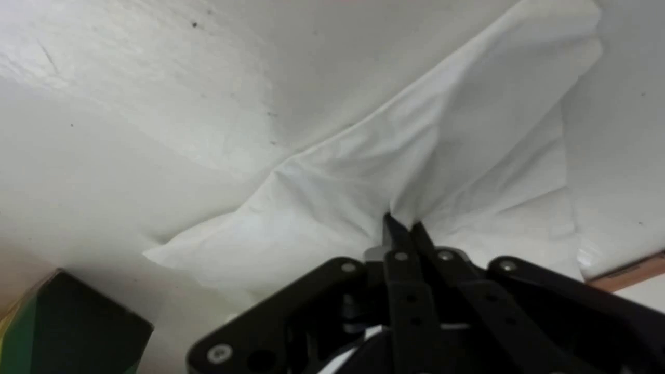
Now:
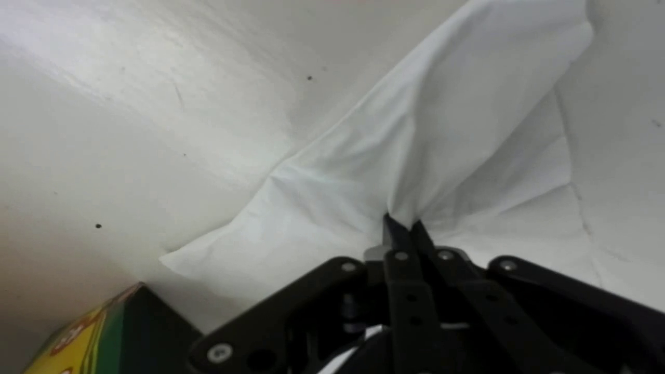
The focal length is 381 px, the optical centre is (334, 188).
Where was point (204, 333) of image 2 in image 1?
[141, 315]
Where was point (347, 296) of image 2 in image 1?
on the gripper
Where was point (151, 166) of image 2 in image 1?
[36, 139]
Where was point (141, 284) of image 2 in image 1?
[59, 271]
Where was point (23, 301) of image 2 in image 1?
out of view
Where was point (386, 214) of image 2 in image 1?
moved
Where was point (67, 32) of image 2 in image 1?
out of view
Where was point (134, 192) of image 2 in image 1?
[24, 171]
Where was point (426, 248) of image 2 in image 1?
on the gripper
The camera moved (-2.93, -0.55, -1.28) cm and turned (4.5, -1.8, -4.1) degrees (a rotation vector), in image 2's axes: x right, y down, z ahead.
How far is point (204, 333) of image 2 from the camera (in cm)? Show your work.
In image 1: (141, 315)
Lens distortion: small
With the camera's turn undone = (141, 315) rotated by (-4.5, 1.8, 4.1) degrees = (141, 333)
Disparity in x = 141 − 204 = -63 px
Pixels from centre = 141 − 334 = -193 px
Depth = (focal length × move right − pixels from centre × move ahead) / disparity = (381 × (-2.93) − (-193) × (-1.28)) / (-63) = (-1116.33 − 247.04) / (-63) = -1363.37 / (-63) = 21.6 cm
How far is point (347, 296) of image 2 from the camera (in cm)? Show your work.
In image 1: it moves with the camera, so can't triangulate
Estimated depth ≈ 11.5 cm
